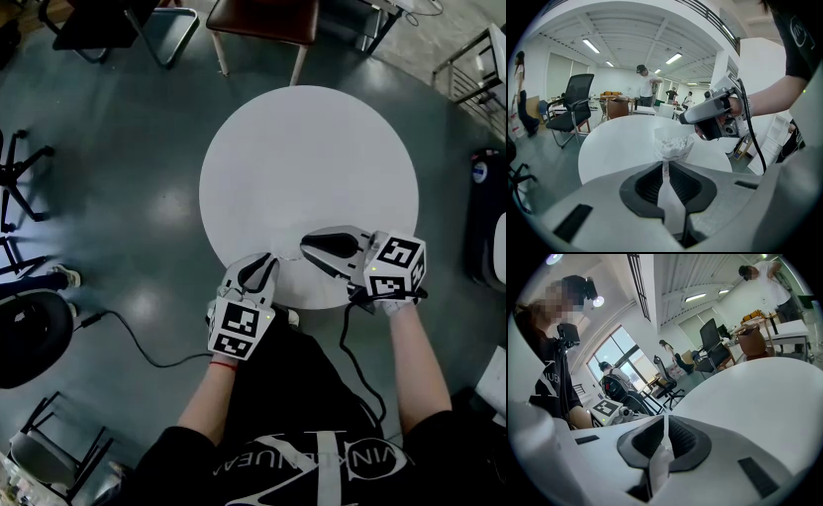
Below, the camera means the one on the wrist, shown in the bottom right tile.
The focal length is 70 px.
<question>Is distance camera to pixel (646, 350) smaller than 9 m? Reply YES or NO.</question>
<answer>YES</answer>
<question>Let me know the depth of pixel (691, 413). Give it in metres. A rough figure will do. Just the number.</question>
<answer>0.2</answer>
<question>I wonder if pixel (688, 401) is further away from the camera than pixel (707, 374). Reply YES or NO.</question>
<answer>NO</answer>
